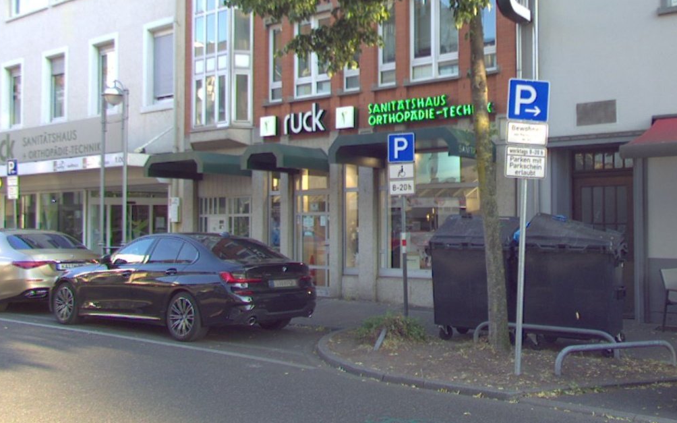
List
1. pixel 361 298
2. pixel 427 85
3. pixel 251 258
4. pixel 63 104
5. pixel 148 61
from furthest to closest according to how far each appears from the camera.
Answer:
pixel 63 104, pixel 148 61, pixel 361 298, pixel 427 85, pixel 251 258

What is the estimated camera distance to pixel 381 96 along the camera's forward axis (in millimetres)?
12876

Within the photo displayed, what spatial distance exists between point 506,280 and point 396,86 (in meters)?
5.93

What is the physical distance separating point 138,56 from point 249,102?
304cm

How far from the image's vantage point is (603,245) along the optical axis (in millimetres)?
6376

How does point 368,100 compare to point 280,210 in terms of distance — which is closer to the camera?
point 368,100

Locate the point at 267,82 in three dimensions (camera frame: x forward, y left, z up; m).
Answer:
(14.92, 1.51, 2.73)

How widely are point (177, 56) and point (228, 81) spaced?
8.20ft

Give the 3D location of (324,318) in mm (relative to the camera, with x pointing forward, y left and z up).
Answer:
(11361, 198, -1735)

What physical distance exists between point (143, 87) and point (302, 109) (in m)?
5.66

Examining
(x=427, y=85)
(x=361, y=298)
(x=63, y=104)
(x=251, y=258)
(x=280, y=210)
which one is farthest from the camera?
(x=63, y=104)

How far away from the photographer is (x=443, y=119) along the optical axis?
11936mm

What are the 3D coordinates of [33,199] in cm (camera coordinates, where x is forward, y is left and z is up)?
(2290, 963, 37)

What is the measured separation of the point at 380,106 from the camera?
12570 millimetres

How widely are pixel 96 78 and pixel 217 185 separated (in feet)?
19.8

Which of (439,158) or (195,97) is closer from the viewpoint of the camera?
(439,158)

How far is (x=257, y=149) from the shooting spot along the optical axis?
13.0 m

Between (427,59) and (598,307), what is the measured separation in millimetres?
6295

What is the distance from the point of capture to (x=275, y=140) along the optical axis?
14.7 metres

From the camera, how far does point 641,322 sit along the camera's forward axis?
9607mm

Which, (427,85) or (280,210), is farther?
(280,210)

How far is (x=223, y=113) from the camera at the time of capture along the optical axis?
17.1m

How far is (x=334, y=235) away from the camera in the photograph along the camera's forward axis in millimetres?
13440
